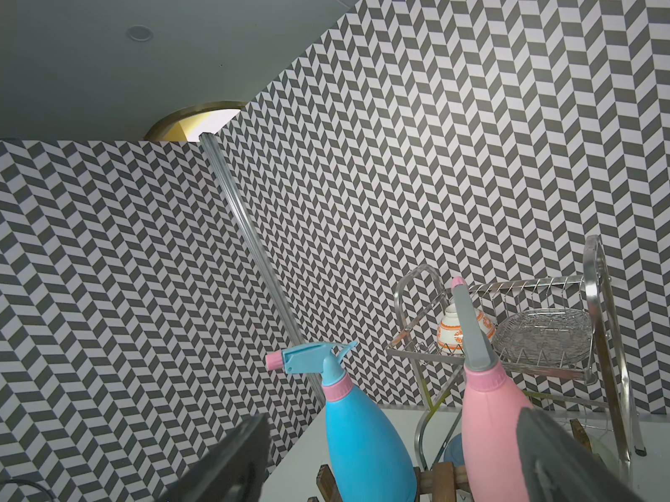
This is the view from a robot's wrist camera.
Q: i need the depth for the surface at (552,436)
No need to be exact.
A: 7 cm
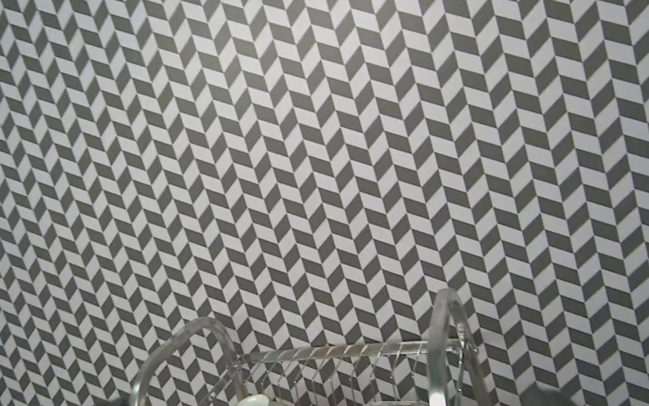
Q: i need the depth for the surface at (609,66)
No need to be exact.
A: 45 cm
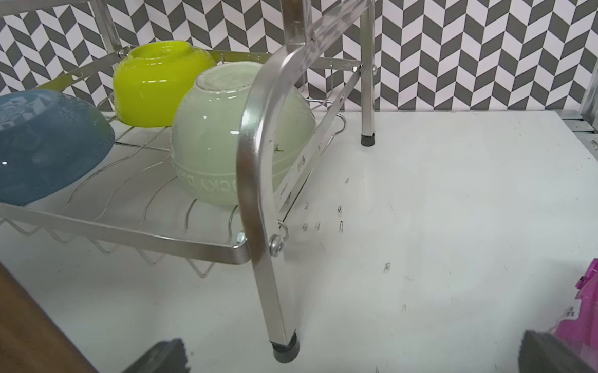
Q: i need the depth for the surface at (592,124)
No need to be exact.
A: 42 cm
